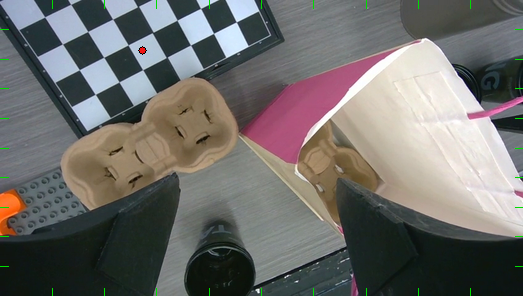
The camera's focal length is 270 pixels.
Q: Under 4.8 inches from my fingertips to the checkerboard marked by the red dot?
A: No
